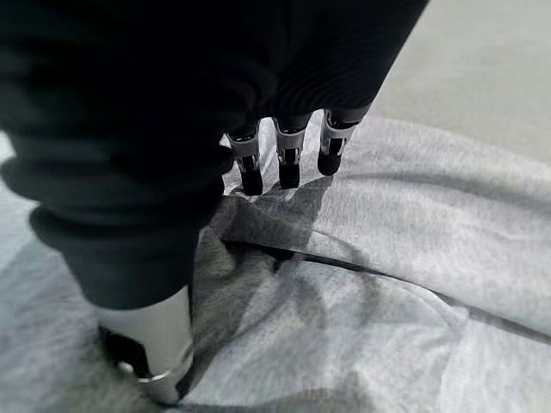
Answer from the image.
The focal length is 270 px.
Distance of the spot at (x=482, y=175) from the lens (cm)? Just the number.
16.9

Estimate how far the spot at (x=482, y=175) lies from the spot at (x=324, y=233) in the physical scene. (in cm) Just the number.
10.9

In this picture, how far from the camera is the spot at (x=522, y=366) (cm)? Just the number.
12.7

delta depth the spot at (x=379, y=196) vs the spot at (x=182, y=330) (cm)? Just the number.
8.6

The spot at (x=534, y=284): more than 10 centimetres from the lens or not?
Yep

